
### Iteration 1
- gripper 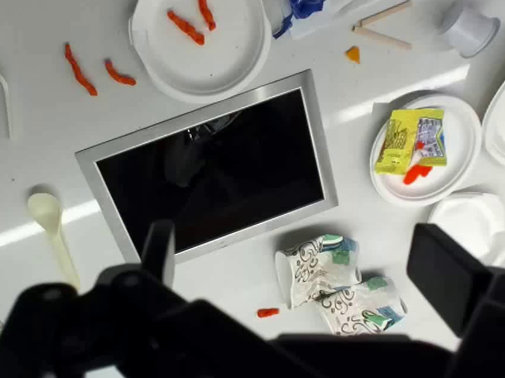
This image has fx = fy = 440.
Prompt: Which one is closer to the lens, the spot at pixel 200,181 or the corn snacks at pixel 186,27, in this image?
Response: the corn snacks at pixel 186,27

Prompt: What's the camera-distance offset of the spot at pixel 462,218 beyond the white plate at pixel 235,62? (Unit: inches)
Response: around 6.0 inches

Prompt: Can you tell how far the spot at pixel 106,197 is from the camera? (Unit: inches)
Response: around 20.0 inches


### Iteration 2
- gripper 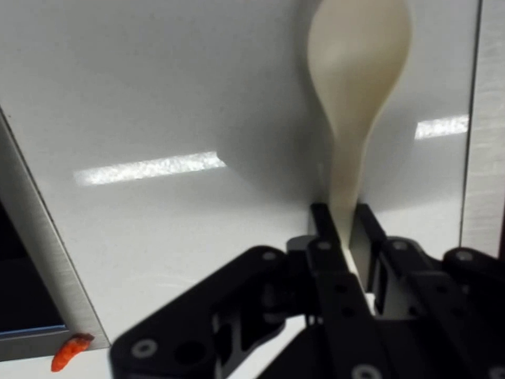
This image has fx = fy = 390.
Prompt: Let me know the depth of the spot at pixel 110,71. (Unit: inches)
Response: around 5.7 inches

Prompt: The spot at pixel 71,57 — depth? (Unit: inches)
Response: around 5.7 inches

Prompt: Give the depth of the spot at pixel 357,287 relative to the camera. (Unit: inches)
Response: around 3.8 inches

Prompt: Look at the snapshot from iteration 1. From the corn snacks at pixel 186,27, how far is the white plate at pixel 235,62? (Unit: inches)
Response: around 2.6 inches

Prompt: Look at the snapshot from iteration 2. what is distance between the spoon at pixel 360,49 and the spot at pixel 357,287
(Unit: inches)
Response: around 3.3 inches

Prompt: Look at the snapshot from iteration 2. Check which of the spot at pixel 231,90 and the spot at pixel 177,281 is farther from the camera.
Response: the spot at pixel 177,281

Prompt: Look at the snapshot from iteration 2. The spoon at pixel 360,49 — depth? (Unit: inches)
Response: around 5.2 inches

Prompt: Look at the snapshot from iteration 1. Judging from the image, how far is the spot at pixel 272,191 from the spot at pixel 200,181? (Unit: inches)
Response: around 3.8 inches

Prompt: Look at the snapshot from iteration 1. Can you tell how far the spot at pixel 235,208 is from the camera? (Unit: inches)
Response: around 22.4 inches

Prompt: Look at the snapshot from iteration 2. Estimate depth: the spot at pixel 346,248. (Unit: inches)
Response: around 6.7 inches

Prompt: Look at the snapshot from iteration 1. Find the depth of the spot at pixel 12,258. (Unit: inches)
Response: around 20.1 inches

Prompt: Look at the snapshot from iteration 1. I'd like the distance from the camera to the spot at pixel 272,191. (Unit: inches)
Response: around 22.5 inches

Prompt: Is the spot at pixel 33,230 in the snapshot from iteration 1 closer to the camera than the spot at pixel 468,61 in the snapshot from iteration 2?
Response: no

